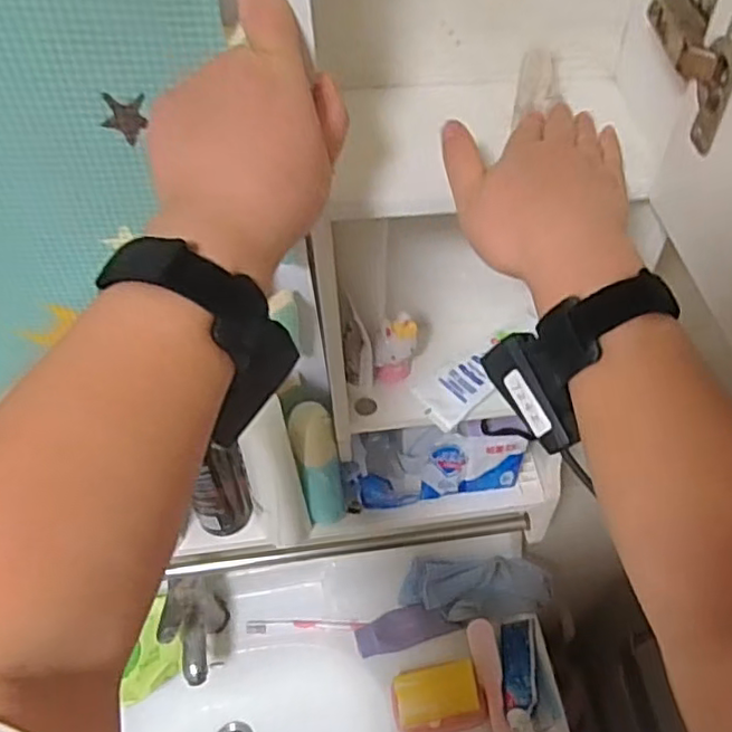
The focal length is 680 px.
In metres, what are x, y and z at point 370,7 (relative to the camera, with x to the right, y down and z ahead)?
(0.008, -0.208, 0.475)

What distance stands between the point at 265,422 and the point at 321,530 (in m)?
0.210

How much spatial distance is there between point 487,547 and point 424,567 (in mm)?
118

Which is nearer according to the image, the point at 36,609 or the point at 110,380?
the point at 36,609

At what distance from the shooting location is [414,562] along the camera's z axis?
3.194ft

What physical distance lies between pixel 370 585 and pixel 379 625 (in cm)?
8.2

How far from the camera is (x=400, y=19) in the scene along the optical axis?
1.581 feet

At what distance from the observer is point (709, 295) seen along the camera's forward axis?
14.91 inches

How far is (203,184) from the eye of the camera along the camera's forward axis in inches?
12.94

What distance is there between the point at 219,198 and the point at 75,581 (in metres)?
0.173

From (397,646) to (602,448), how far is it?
0.738 meters

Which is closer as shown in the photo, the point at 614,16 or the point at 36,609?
the point at 36,609

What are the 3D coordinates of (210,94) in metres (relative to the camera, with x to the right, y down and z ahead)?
(-0.064, -0.111, 0.341)

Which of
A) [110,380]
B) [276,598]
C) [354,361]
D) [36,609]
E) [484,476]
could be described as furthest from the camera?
[276,598]

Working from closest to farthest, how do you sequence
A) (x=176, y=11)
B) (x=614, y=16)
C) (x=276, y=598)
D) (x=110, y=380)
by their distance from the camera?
(x=110, y=380) < (x=176, y=11) < (x=614, y=16) < (x=276, y=598)

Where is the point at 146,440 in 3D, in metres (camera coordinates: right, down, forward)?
(-0.078, 0.031, 0.260)

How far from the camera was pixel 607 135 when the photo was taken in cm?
44.0

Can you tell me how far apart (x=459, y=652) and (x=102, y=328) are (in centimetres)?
80.0

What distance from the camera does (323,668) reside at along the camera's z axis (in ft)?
3.209

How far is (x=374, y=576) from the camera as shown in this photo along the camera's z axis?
1019 mm

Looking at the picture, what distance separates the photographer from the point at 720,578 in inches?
10.02

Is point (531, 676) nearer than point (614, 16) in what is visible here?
No

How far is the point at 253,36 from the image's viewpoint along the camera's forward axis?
349 mm
